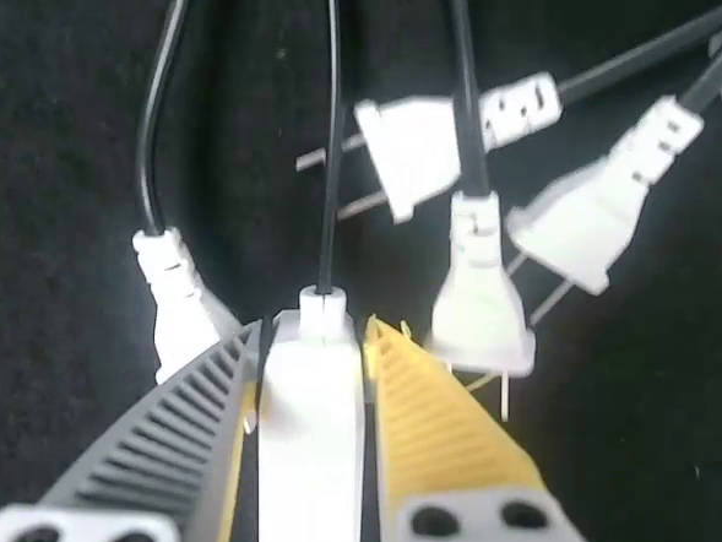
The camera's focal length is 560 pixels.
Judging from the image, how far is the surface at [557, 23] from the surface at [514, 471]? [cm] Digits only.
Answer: 8.0
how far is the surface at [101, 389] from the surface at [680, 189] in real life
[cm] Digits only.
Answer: 13.6
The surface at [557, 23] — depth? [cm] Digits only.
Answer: 10.6
